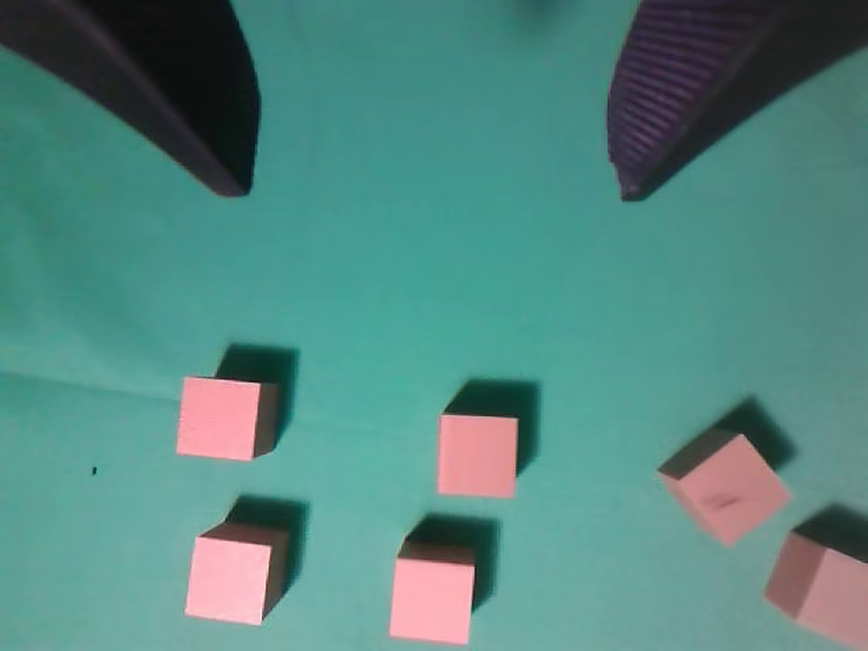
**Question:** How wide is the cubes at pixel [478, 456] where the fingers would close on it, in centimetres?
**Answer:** 3.0

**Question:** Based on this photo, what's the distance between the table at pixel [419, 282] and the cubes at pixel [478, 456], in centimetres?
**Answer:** 8.0

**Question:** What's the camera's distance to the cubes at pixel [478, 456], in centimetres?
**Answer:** 25.2

